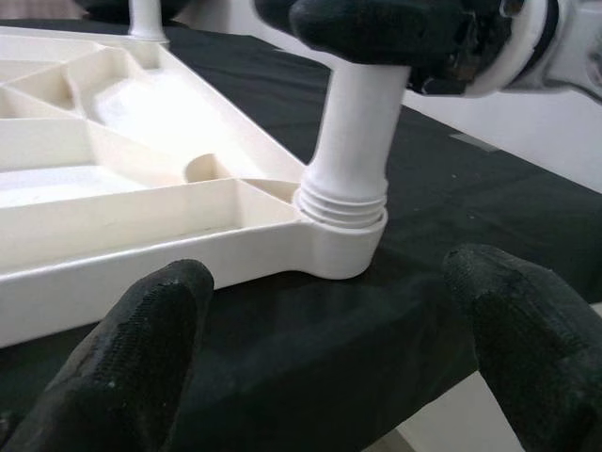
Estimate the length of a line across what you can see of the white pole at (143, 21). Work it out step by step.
Real size ≈ 3.7 cm
Endpoints: (131, 21), (161, 21)
Size in pixels = 161 - 131 = 30 px
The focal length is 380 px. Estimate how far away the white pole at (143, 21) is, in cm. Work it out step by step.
Depth = focal length × real size / size in pixels = 380 × 3.7 / 30 = 46.9 cm
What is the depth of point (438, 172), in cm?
38.9
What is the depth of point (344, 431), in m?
0.203
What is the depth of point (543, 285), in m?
0.071
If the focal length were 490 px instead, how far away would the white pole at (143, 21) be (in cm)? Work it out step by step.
Depth = focal length × real size / size in pixels = 490 × 3.7 / 30 = 60.4 cm
